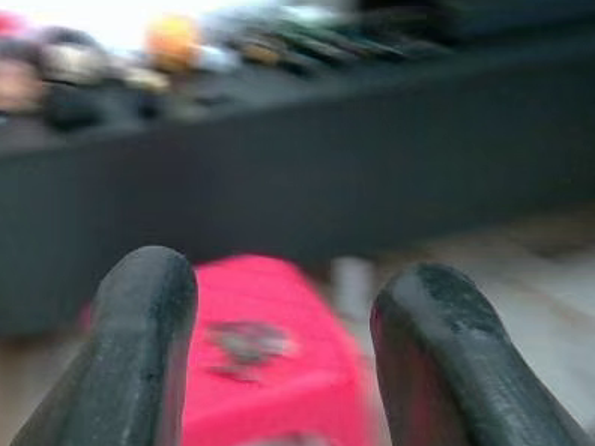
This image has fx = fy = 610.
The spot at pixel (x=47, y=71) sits 113.6 cm from the camera.
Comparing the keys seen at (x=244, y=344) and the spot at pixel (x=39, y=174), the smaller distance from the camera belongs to the keys seen at (x=244, y=344).
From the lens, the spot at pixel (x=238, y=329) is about 69.6 cm away.
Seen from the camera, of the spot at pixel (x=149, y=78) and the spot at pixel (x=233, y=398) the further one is the spot at pixel (x=149, y=78).
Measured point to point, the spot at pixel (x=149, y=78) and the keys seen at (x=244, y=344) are 48.9 cm apart.
